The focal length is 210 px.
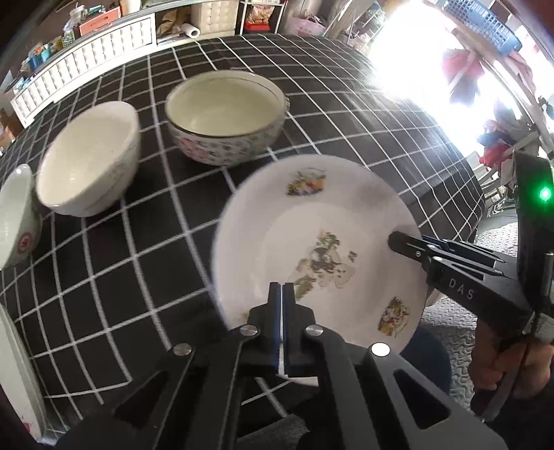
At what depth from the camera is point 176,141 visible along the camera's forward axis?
0.156 m

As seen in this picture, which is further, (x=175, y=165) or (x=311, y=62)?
(x=311, y=62)

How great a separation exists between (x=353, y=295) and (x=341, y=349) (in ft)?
0.387

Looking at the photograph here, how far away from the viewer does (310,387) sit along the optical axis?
136 mm

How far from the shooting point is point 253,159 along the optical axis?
0.204 meters

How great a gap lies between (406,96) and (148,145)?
56.8cm

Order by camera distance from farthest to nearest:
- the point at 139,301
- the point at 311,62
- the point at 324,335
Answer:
the point at 311,62 > the point at 139,301 > the point at 324,335

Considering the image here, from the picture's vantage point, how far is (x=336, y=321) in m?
0.160

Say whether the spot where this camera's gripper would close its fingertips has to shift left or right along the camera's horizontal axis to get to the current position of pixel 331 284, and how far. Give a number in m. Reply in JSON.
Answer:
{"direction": "right", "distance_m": 0.045}

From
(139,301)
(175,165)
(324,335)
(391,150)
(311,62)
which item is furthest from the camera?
(311,62)

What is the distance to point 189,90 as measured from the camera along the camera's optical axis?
16.1 cm

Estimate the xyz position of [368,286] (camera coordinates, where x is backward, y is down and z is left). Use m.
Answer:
(-0.176, 0.050, -0.080)

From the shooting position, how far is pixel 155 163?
17.8 centimetres

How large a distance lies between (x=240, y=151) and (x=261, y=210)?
5.2cm

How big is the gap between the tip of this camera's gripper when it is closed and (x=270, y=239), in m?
0.053

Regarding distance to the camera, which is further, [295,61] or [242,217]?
[295,61]

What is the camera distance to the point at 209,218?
17.2cm

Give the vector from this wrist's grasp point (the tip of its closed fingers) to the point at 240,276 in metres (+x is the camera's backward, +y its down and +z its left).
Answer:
(-0.016, -0.002, 0.027)

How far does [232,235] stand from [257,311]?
0.225 ft

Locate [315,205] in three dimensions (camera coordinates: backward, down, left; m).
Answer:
(-0.194, -0.023, -0.033)

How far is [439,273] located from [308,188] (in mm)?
135

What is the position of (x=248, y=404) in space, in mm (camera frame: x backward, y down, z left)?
(-125, 136, 24)

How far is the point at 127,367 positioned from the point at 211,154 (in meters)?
0.190

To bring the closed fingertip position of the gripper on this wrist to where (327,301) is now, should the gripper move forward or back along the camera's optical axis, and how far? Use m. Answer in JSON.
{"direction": "forward", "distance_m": 0.037}

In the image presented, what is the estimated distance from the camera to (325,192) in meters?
0.194

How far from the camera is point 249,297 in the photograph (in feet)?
0.474
